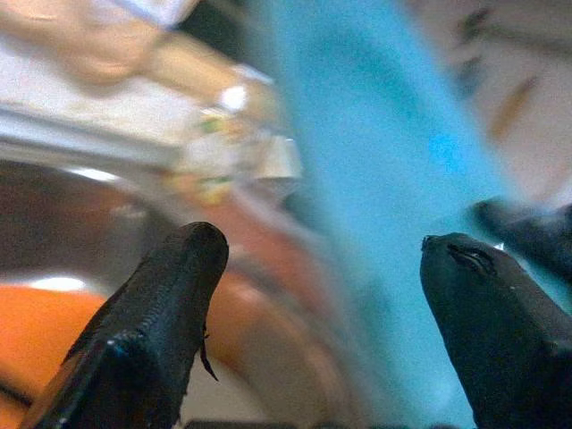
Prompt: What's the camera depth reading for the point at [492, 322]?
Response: 7 cm

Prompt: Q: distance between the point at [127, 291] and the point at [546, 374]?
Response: 7 cm

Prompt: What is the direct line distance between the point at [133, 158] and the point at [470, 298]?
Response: 49 cm

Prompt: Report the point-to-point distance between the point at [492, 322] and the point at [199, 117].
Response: 44 cm

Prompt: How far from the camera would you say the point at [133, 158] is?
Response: 49 cm

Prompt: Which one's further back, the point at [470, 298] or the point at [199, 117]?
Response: The point at [199, 117]

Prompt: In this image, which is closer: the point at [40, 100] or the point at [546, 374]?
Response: The point at [546, 374]

